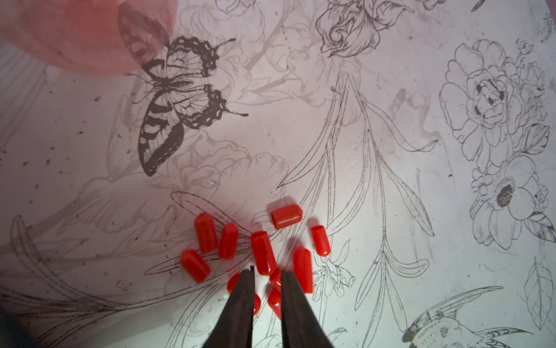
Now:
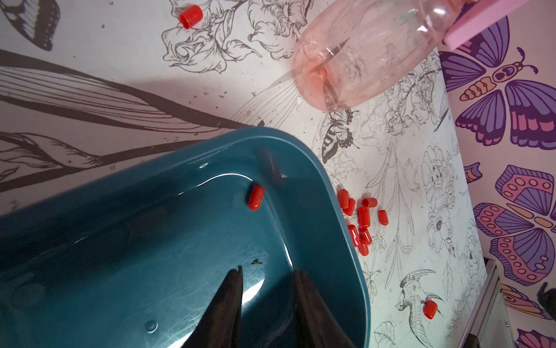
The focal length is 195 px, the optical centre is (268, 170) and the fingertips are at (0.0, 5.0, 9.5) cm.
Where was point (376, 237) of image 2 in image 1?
[323, 271]
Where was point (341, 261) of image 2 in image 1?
out of view
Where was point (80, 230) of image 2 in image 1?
out of view
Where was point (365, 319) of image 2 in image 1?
out of view
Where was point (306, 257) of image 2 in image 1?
out of view
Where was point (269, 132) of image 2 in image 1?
out of view
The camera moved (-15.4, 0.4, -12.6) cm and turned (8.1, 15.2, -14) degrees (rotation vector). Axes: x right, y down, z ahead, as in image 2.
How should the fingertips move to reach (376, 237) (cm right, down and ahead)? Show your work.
Same point in image 1: (323, 271)
Lens distortion: small
Corrected for the turn = (323, 271) rotated by (-8.1, -15.2, 14) degrees = (242, 311)
Parallax in x = 242 - 376 = -134 px
Pixels from centre = 242 - 268 = -26 px
Depth = (focal length * move right - pixels from centre * move ahead) / parallax = (195 * (-15.4) - (-26) * (-12.6)) / (-134) = (-3003 - 327.6) / (-134) = -3330.6 / (-134) = 24.9 cm
Right of the camera ~ 13.9 cm
Down from the camera ~ 8.0 cm
From the fingertips = (right, down, depth) - fingertips = (13.9, 8.0, 24.9) - (0.0, 5.0, 9.5) = (13.9, 3.0, 15.4) cm
If I closed now, would that point be between the fingertips? no
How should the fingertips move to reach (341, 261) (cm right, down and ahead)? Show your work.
Same point in image 1: out of view, so can't triangulate
Estimated depth ~ 13.6 cm
Right of the camera ~ 5.2 cm
Down from the camera ~ 5.9 cm
From the fingertips = (right, down, depth) - fingertips = (5.2, 5.9, 13.6) - (0.0, 5.0, 9.5) = (5.2, 0.9, 4.1) cm
If I closed now, would that point be between the fingertips? no
